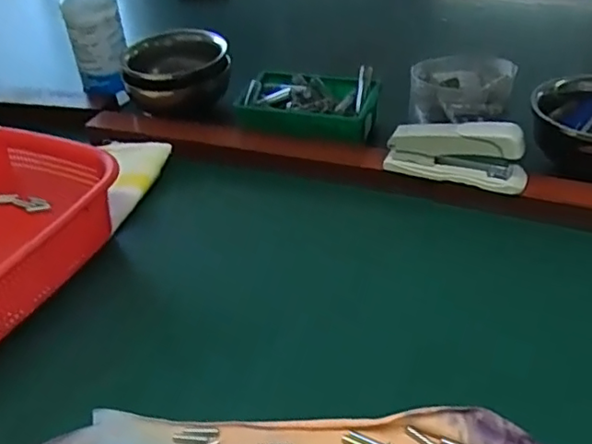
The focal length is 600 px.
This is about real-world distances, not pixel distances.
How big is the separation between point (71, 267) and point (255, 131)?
0.285 meters

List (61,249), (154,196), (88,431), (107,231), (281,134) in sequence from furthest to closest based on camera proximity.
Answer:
(281,134), (154,196), (107,231), (61,249), (88,431)

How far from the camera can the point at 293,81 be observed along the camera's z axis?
2.192 feet

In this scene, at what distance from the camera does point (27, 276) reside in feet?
1.459

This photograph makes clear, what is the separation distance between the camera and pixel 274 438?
378 mm

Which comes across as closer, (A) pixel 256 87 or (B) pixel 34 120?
(A) pixel 256 87

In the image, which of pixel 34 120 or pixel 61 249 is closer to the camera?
pixel 61 249

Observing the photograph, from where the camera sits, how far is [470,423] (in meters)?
0.370

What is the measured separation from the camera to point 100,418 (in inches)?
15.53

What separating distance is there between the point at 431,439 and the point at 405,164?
0.891 feet

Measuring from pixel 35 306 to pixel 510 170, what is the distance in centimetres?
42.0

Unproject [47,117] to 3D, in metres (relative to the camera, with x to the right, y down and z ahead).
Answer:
(-0.327, -0.137, 0.771)

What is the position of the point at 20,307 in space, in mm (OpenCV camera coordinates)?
(-213, 66, 454)

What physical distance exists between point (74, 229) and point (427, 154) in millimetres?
318

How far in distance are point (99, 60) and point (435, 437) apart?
1.902 feet

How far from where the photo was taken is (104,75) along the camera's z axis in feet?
2.413

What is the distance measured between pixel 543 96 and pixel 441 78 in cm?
10.2

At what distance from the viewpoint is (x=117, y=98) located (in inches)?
29.14

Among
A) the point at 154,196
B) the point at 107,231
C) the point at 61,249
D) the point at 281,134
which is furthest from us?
the point at 281,134

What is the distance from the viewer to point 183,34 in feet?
2.359

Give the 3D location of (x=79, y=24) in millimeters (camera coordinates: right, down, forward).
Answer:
(-251, -229, 683)

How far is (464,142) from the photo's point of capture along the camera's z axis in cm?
53.4

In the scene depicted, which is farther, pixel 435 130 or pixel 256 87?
pixel 256 87
